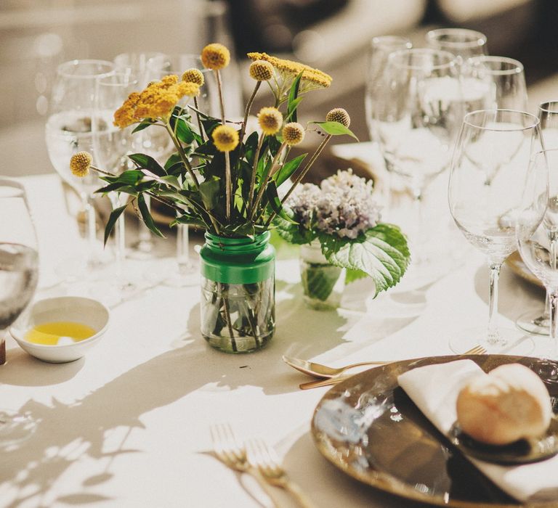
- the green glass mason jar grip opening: 2.6in
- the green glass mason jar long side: 4.1in
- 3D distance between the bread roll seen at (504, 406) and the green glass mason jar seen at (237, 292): 11.3in
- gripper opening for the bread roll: 2.8in
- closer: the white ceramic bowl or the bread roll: The bread roll
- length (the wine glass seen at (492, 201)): 8.6in
